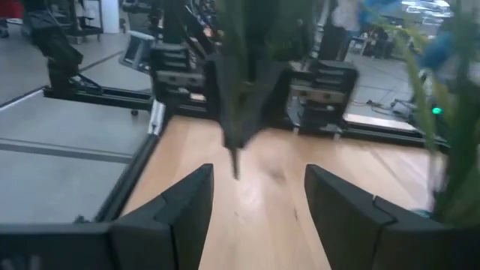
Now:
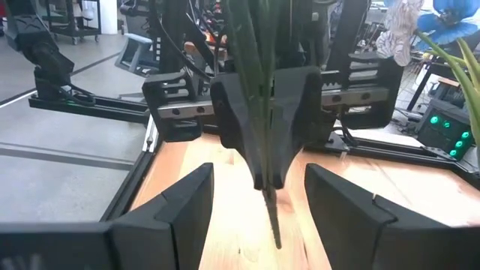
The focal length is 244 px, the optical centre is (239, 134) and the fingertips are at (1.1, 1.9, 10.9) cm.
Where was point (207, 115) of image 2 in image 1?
[197, 87]
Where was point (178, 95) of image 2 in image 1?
[176, 65]
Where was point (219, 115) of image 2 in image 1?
[207, 89]
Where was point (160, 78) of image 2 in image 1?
[164, 47]
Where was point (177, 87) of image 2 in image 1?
[177, 58]
